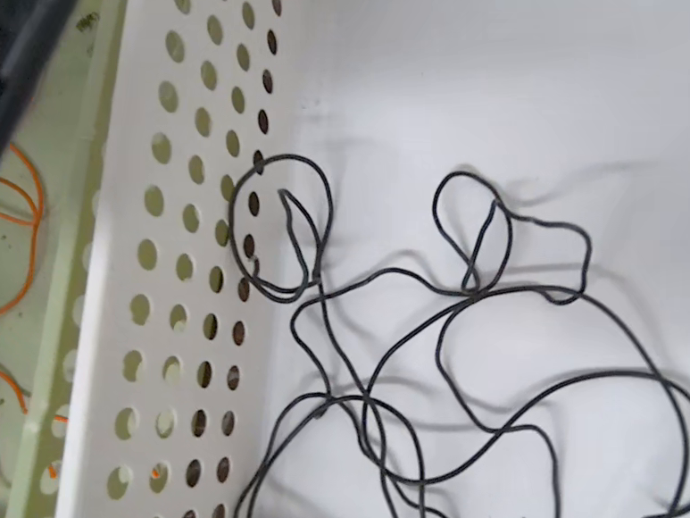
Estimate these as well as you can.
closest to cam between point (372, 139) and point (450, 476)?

Point (450, 476), it seems.

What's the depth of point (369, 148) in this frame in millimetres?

Somewhere near 239 mm.

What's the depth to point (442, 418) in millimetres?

It's about 206 mm away.

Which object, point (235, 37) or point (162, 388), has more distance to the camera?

Point (235, 37) is deeper.

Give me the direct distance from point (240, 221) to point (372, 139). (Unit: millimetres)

They're about 59 mm apart.

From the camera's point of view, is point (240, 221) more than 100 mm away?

Yes.

